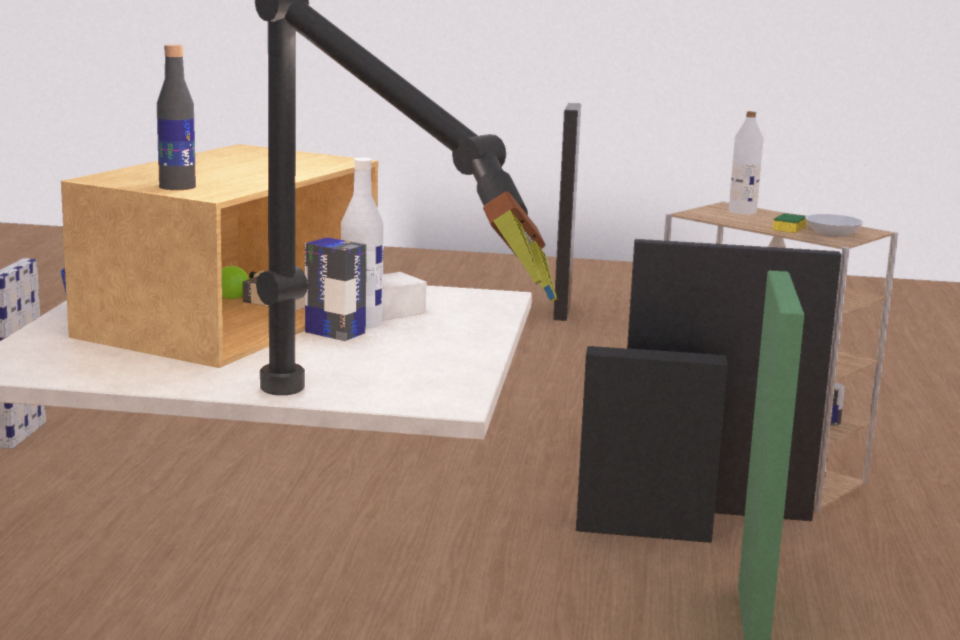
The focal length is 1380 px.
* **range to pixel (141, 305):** 2.28 meters
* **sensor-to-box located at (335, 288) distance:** 2.39 meters
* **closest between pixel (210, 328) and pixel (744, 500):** pixel (210, 328)
